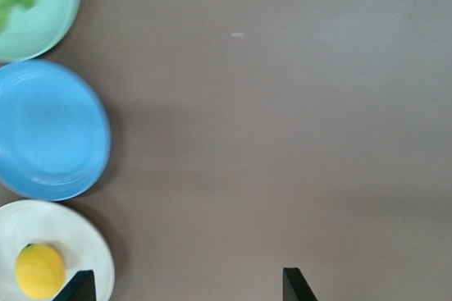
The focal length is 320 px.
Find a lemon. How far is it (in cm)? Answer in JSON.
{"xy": [39, 266], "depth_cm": 45.6}
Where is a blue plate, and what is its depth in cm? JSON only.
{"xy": [41, 130], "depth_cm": 45.8}
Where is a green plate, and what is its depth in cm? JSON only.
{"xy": [34, 29], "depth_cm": 42.1}
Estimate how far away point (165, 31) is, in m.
0.408
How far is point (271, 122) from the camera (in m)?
0.425
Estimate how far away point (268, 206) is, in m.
0.456
